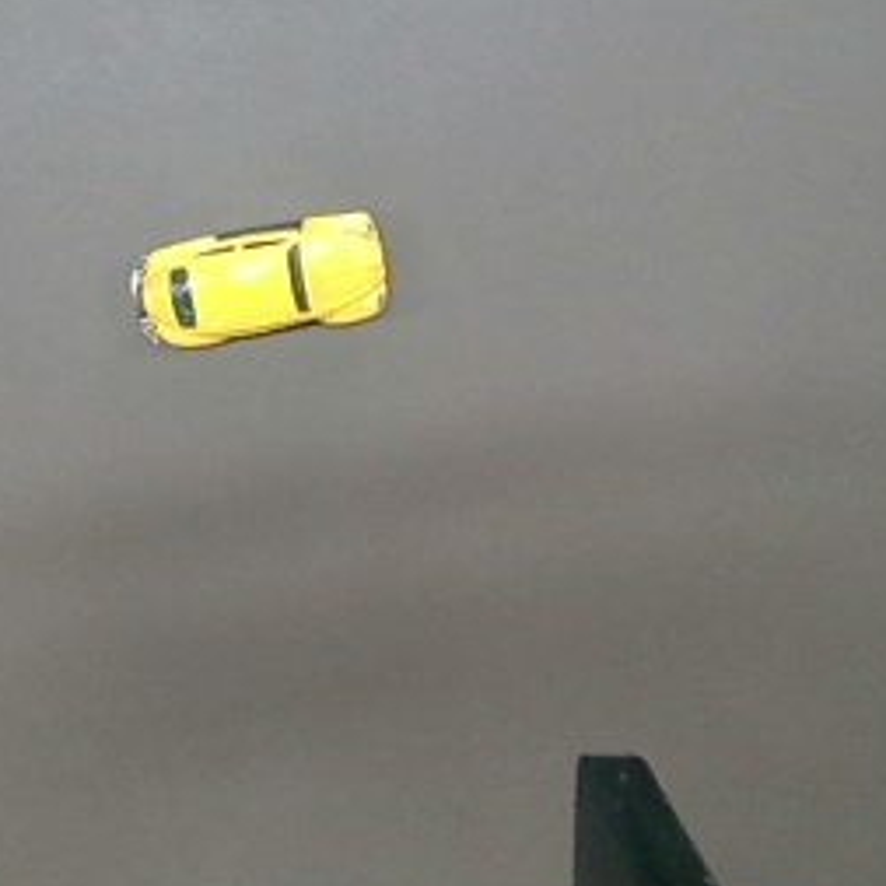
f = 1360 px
<question>How much is the width of the yellow beetle car located at (313, 271)?
(1) 16.5 cm (2) 4.5 cm (3) 8.7 cm</question>
<answer>2</answer>
<question>Give me the longest visible dimension of the yellow beetle car located at (313, 271).
(1) 15.7 cm (2) 10.7 cm</question>
<answer>2</answer>
